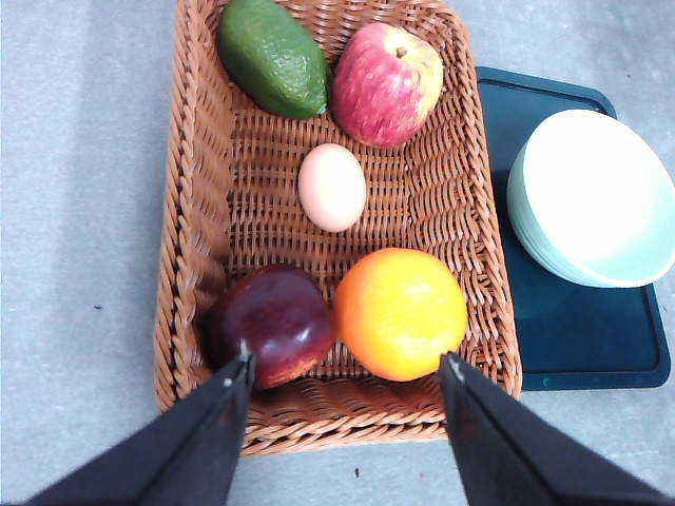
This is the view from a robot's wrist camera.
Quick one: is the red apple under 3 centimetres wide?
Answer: no
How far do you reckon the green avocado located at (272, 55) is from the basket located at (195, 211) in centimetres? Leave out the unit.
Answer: 11.1
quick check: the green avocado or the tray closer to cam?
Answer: green avocado
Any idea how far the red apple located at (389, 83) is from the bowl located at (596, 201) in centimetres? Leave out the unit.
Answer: 22.4
